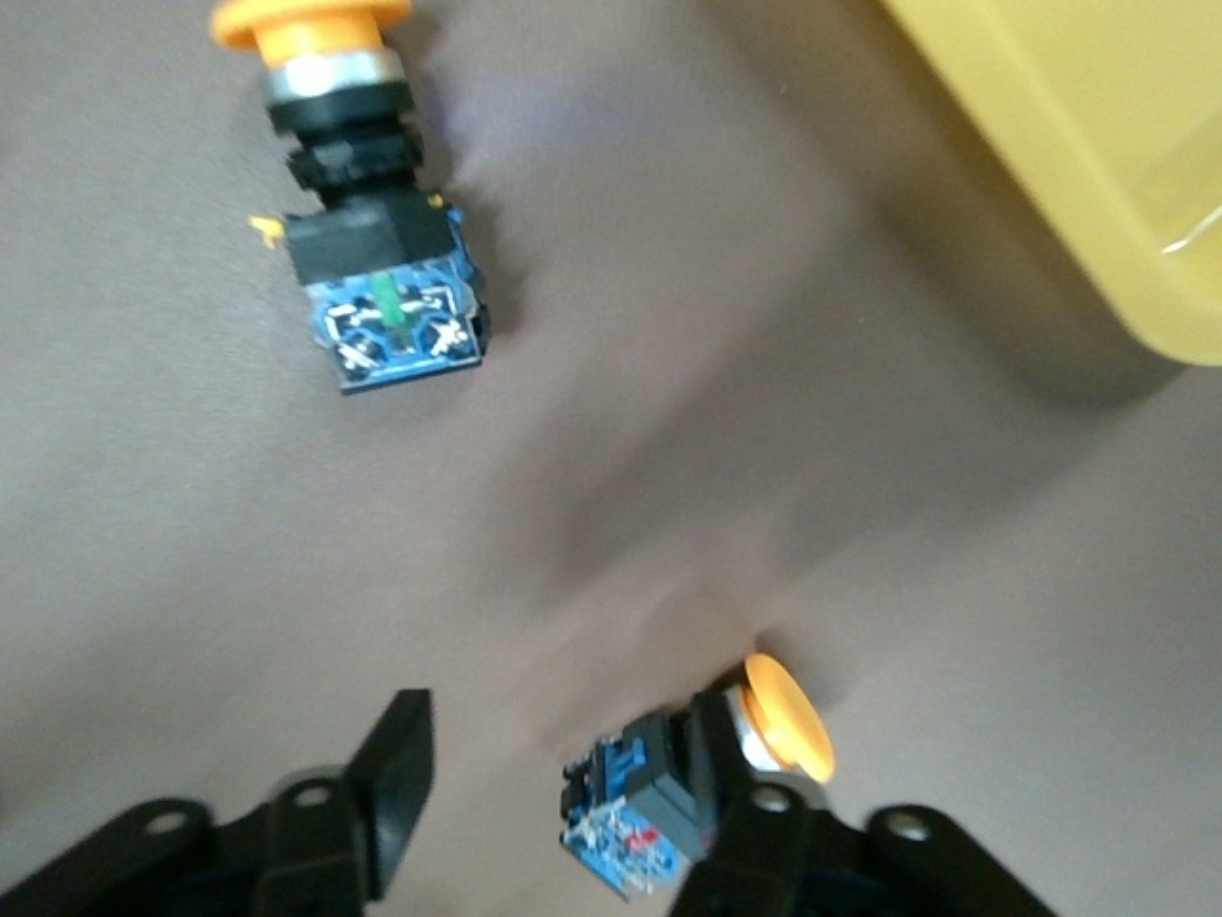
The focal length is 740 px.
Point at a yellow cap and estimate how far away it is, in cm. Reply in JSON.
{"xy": [778, 707], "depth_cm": 20.5}
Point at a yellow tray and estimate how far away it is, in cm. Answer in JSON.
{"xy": [1093, 96], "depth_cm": 17.8}
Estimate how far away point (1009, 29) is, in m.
0.17
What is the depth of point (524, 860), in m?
0.25
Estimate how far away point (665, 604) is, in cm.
21.7
